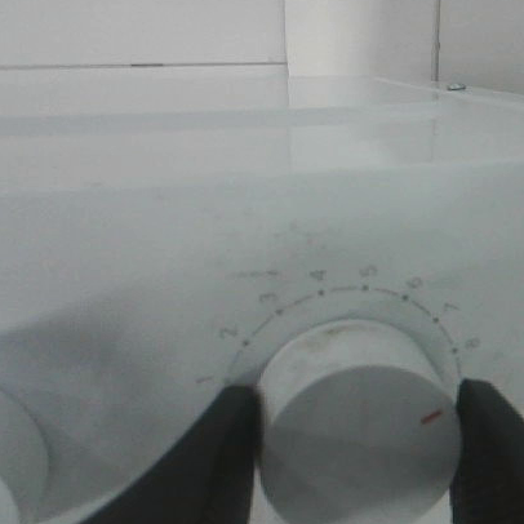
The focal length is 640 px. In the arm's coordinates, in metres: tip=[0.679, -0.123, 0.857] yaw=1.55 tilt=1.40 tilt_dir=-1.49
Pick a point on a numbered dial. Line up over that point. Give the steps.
Numbered dial: at (350, 478)
Going straight down, the gripper lands at: (349, 433)
Error right in the image ≈ 0.011 m
Error up in the image ≈ -0.001 m
Image right, in the arm's axes = (cos(yaw), sin(yaw)) = (cos(1.55), sin(1.55)) = (0.021, 1.000)
Image up, in the arm's axes = (-sin(yaw), cos(yaw)) = (-1.000, 0.021)
Move = error right × image right + error up × image up = 0.011 × (0.021, 1.000) + (-0.001) × (-1.000, 0.021) = (0.001, 0.011) m
Goal = tip + move = (0.679, -0.123) + (0.001, 0.011) = (0.680, -0.112) m
Distance to move = √(0.001² + 0.011²) = 0.011 m
Lined up before the move (within 0.02 m)? 0.011 < 0.02, so yes
